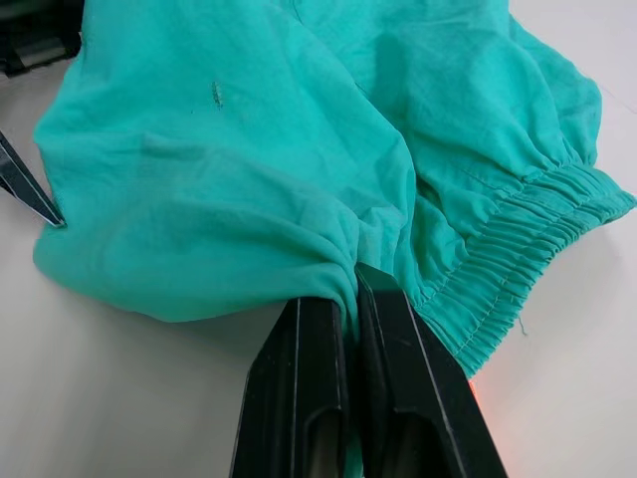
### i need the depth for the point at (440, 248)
Somewhere near 5.1 inches.

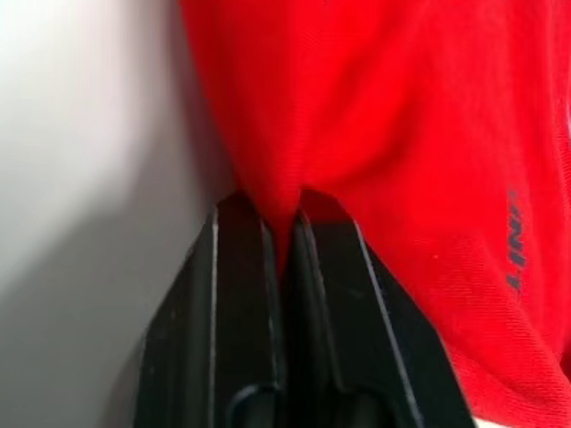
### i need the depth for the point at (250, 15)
Somewhere near 3.3 inches.

